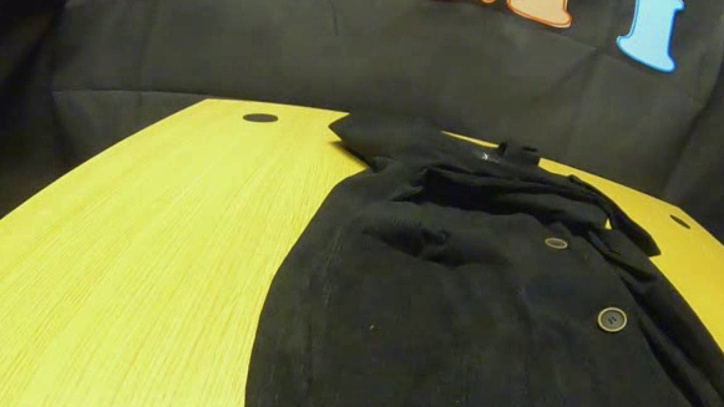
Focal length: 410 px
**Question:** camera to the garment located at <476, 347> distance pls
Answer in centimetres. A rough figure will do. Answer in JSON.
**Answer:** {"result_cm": 18}

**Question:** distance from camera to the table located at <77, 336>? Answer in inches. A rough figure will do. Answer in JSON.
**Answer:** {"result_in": 6}

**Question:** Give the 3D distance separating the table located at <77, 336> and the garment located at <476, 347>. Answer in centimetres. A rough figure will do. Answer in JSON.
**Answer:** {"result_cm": 20}

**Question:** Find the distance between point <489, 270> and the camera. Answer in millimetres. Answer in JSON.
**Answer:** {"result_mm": 245}

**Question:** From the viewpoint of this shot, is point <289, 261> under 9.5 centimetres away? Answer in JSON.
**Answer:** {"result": false}

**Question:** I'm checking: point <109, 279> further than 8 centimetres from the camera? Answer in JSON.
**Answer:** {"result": true}

